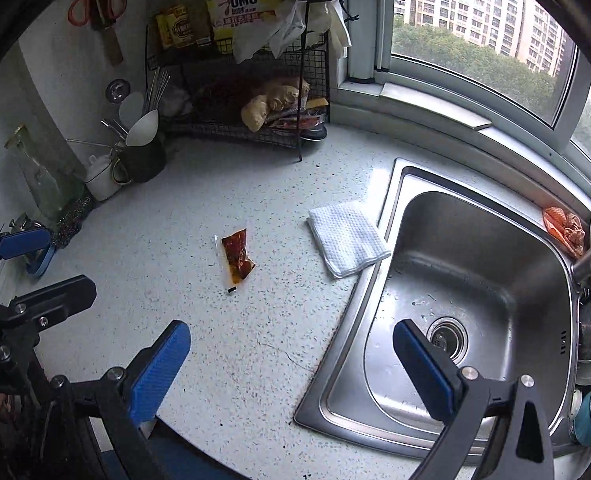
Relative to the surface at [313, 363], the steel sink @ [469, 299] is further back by 19.9 cm.
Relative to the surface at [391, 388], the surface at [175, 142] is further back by 19.5 cm.
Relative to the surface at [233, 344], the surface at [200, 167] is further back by 16.7 cm.
